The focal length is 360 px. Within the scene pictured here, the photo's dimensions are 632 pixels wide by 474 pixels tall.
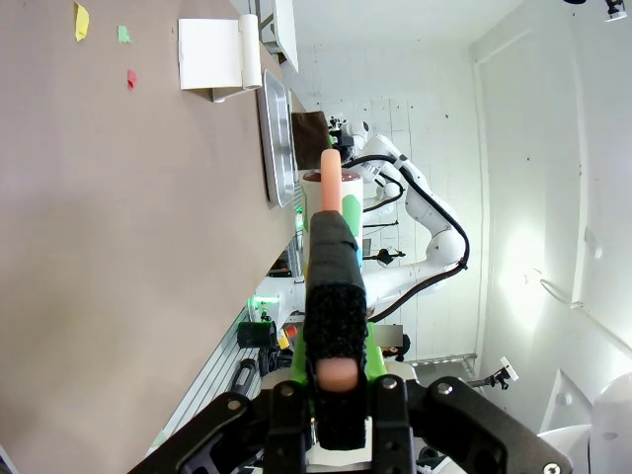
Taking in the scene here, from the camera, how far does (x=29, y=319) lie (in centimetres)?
16.9

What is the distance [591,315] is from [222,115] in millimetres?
2665

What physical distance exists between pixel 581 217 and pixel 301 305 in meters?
2.209

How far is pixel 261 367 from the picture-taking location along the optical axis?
1.188m

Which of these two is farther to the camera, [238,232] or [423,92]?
[423,92]

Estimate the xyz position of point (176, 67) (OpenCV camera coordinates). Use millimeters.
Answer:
(-185, -237, 381)

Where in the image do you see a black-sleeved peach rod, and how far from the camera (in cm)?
(335, 268), 11.1 cm

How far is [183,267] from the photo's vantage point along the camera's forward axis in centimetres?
40.5

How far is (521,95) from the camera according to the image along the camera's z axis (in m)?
2.788

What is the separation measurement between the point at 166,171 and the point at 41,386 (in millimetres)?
269

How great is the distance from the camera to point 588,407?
6.354 feet

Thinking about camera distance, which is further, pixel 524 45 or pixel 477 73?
pixel 477 73

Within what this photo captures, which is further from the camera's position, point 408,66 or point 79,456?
point 408,66

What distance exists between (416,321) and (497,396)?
1.491 metres

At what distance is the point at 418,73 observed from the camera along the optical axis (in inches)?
157.83

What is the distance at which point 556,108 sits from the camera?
2251 millimetres

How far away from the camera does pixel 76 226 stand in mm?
223

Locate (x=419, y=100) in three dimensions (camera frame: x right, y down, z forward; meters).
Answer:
(1.212, -1.955, 4.094)
